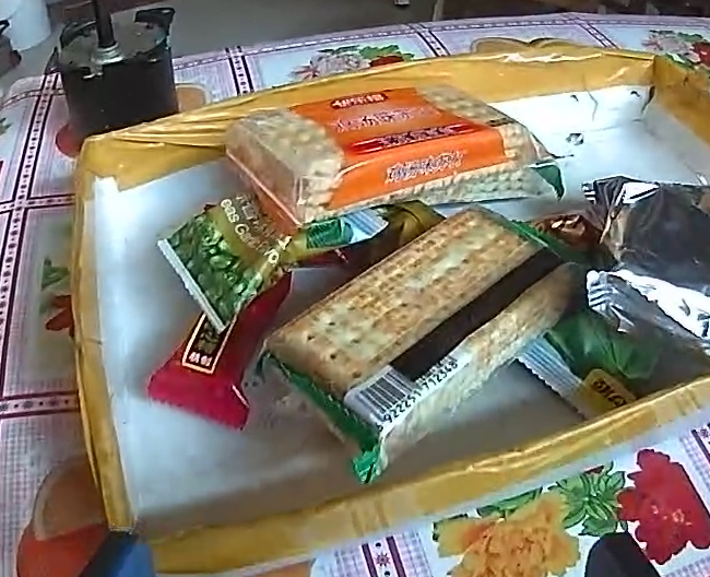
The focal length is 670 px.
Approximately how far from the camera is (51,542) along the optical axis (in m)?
0.177

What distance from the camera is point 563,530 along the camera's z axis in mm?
185

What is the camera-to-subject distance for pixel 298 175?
0.214m

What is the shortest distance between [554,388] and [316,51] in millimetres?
267

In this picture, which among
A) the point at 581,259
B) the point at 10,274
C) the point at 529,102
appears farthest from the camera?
the point at 529,102

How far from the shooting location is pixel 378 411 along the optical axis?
0.533 feet

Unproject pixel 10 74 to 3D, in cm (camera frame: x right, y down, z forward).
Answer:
(-126.5, -81.6, 217.5)

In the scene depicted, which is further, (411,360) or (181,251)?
(181,251)

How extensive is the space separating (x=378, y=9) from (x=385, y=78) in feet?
7.175

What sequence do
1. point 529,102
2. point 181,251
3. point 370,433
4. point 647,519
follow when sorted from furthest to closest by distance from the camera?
point 529,102 > point 181,251 > point 647,519 > point 370,433

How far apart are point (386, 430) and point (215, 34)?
7.503 ft

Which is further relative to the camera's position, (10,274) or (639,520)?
(10,274)

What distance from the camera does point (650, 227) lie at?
0.200 meters

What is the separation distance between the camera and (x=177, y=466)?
0.657 ft

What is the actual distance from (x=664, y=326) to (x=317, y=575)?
12.2 cm

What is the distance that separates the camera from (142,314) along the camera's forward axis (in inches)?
9.72

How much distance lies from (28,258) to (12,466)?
105 mm

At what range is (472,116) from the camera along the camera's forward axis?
0.256 meters

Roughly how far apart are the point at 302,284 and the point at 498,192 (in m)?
0.091

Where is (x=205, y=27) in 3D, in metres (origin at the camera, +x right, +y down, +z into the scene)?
(-0.529, -0.937, 2.243)

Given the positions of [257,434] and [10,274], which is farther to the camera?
[10,274]

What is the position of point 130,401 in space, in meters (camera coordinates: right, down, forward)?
(-0.077, 0.037, 0.218)

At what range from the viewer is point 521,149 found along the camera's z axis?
257mm
